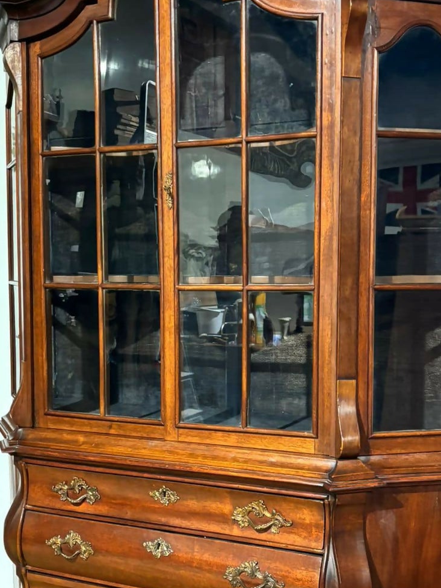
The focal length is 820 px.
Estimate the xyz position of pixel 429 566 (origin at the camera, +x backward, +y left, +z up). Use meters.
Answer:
(-1.73, -0.45, -0.59)

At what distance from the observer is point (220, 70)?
5.90 feet

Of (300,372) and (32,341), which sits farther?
(32,341)

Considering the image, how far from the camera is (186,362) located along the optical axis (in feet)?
6.03

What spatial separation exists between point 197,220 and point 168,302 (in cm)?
19

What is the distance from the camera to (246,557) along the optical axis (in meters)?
1.71

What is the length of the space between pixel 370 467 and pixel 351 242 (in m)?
0.46

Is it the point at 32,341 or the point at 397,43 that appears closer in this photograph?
the point at 397,43

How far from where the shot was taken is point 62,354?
2011 mm

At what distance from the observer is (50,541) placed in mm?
1980

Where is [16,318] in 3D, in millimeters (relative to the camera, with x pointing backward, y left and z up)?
(-2266, 554, -69)

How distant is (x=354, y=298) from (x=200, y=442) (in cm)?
46

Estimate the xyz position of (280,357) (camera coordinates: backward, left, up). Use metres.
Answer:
(-1.74, -0.13, -0.14)

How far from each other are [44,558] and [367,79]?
133 centimetres

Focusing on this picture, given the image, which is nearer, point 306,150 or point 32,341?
point 306,150

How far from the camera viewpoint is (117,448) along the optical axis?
1874 millimetres

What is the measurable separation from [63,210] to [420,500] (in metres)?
1.06

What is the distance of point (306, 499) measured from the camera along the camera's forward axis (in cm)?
165

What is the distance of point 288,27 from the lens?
5.62 ft

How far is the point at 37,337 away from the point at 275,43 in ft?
2.91

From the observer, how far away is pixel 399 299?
174cm
